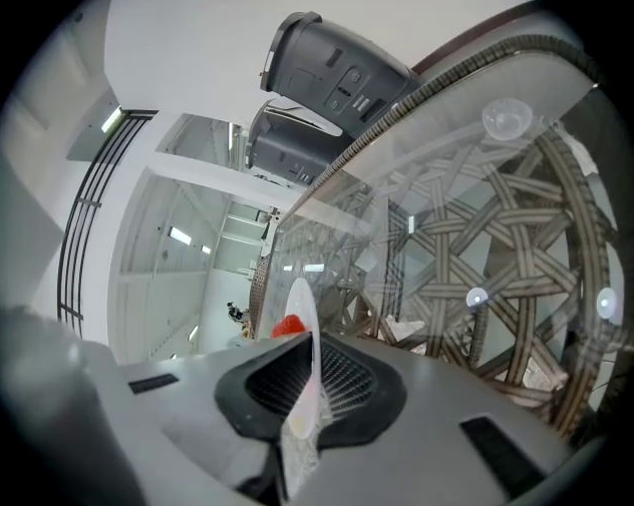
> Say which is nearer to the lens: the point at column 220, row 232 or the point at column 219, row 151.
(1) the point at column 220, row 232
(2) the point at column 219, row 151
2
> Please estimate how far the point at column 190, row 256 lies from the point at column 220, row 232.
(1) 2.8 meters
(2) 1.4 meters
2
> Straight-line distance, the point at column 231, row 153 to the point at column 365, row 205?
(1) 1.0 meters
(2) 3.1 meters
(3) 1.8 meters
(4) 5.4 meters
4
